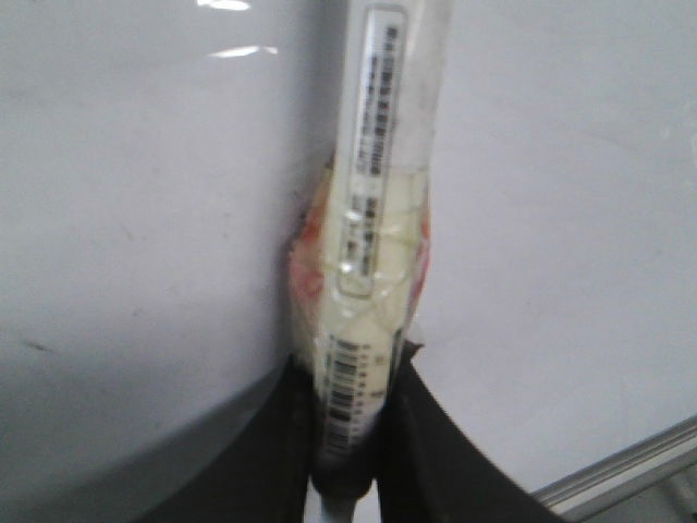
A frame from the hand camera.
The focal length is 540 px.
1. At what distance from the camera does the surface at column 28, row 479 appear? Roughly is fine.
About 0.11 meters
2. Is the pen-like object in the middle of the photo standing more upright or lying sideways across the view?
It runs more upright, from the top of the view to the bottom, with a slight tilt.
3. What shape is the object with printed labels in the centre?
A long, thin cylinder
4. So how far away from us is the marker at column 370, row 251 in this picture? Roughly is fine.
About 0.08 meters
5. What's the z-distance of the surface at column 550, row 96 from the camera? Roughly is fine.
About 0.12 meters
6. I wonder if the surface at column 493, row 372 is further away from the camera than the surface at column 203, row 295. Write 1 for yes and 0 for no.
1
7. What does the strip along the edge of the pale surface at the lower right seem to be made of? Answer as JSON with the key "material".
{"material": "metal"}
